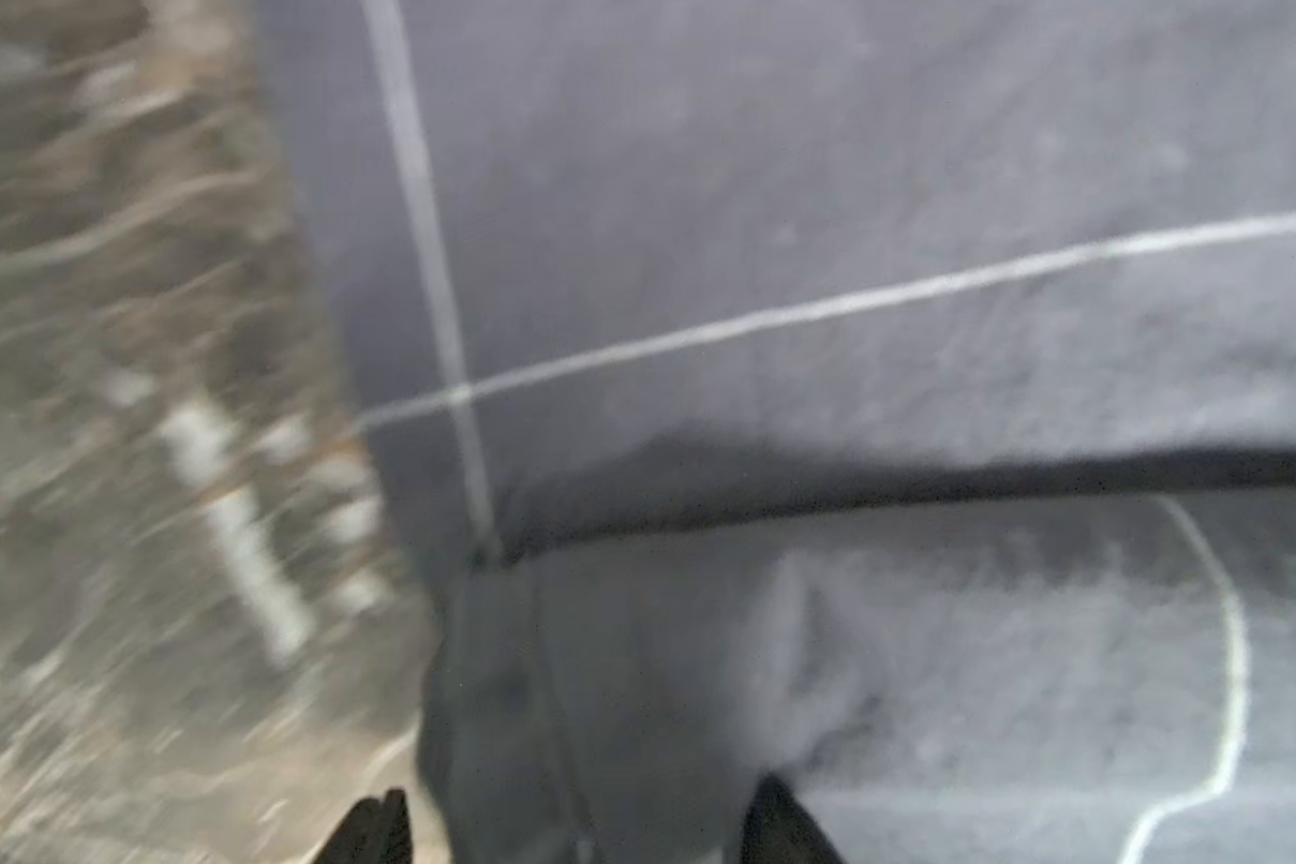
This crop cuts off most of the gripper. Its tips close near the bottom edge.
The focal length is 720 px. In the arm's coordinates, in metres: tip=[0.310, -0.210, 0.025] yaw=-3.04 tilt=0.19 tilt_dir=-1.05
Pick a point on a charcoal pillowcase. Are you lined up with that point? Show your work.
Charcoal pillowcase: at (907, 135)
Spot straight below the gripper: (596, 767)
Error right in the image ≈ 0.032 m
Error up in the image ≈ 0.081 m
Image right, in the arm's axes = (cos(yaw), sin(yaw)) = (cos(-3.04), sin(-3.04)) = (-0.995, -0.101)
Image up, in the arm's axes = (-sin(yaw), cos(yaw)) = (0.101, -0.995)
Move = error right × image right + error up × image up = 0.032 × (-0.995, -0.101) + 0.081 × (0.101, -0.995) = (-0.024, -0.084) m
New position = tip + move = (0.310, -0.210) + (-0.024, -0.084) = (0.286, -0.294) m
Length of the move = √((-0.024)² + (-0.084)²) = 0.087 m
Lined up (within 0.02 m)? 0.087 ≥ 0.02, so no
